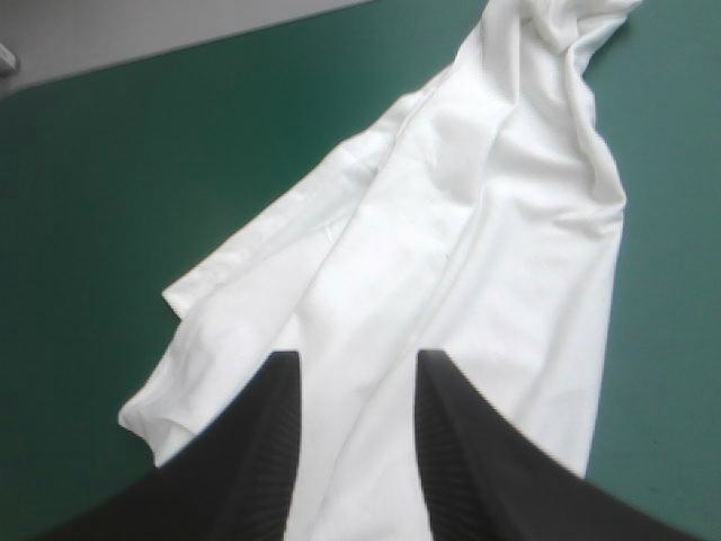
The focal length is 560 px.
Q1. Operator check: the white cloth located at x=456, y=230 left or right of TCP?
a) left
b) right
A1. b

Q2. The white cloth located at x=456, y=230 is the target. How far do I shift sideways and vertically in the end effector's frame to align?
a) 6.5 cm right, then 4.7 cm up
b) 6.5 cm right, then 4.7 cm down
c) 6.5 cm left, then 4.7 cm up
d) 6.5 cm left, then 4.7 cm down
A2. b

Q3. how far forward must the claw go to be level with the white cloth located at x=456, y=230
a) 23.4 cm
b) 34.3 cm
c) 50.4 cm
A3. a

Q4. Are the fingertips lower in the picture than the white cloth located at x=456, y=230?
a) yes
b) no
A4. a

